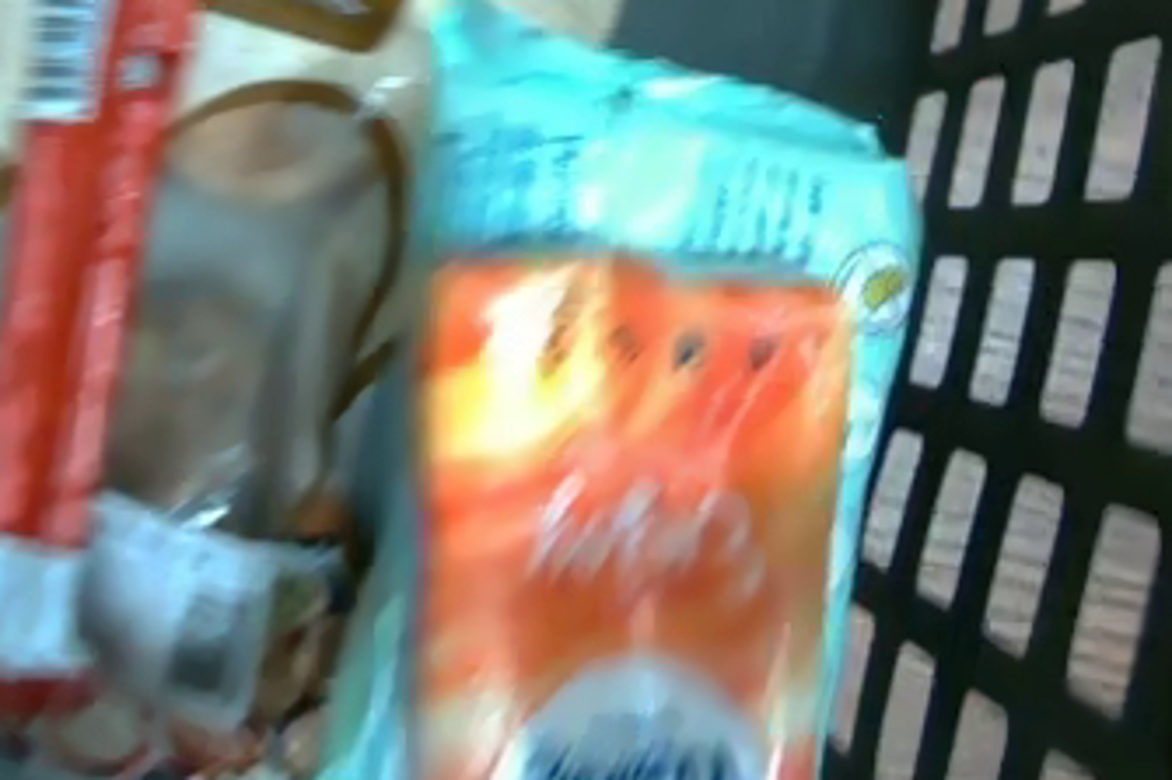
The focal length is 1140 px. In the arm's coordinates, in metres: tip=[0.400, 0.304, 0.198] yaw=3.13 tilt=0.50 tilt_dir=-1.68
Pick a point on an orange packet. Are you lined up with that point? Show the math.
Orange packet: at (631, 417)
Spot straight below the gripper: (519, 541)
Gap right in the image ≈ 0.013 m
Gap up in the image ≈ 0.014 m
Image right, in the arm's axes = (cos(yaw), sin(yaw)) = (cos(3.13), sin(3.13)) = (-1.000, 0.012)
Image up, in the arm's axes = (-sin(yaw), cos(yaw)) = (-0.012, -1.000)
Move = gap right · image right + gap up · image up = 0.013 · (-1.000, 0.012) + 0.014 · (-0.012, -1.000) = (-0.013, -0.014) m
Target = tip + move = (0.400, 0.304) + (-0.013, -0.014) = (0.387, 0.290) m
Length of the move = √((-0.013)² + (-0.014)²) = 0.019 m
Lined up (within 0.02 m)? 0.019 < 0.02, so yes
